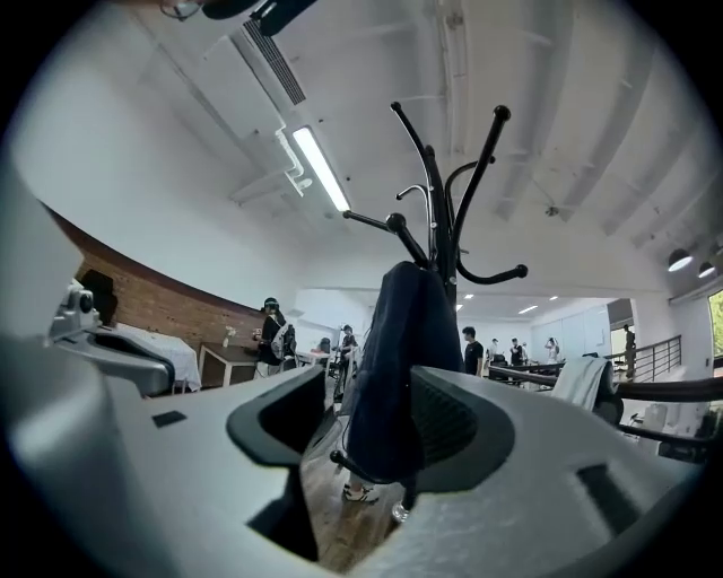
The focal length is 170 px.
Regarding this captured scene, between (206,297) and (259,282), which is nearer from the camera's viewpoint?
(206,297)

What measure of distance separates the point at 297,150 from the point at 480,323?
20.045 ft

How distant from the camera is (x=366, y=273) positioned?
3.11 m

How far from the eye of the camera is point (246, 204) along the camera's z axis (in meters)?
2.25

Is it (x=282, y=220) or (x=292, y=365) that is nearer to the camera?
(x=292, y=365)

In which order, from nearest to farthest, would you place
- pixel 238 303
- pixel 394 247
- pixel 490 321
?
1. pixel 238 303
2. pixel 394 247
3. pixel 490 321

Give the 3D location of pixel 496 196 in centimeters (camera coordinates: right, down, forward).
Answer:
(213.3, -141.0, 212.1)

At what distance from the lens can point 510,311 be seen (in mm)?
4213

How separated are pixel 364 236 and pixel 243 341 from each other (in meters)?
2.95

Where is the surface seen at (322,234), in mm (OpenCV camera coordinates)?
(-844, -1085, 3476)

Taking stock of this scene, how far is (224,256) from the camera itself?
2.14m

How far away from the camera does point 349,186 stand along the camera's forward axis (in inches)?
97.42

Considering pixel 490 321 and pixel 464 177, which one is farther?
pixel 490 321

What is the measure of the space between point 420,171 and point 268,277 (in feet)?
9.94

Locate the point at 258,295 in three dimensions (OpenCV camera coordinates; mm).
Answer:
(-1822, 172, 2709)

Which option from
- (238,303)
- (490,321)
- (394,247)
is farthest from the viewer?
(490,321)

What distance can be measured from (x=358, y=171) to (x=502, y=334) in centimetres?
581.9

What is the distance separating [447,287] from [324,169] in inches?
77.68

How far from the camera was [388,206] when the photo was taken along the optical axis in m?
2.74

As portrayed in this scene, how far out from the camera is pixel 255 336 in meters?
2.05

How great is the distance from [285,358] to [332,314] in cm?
242.5

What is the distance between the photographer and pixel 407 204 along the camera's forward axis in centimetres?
266.0

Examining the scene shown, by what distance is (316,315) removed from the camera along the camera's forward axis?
391.0cm
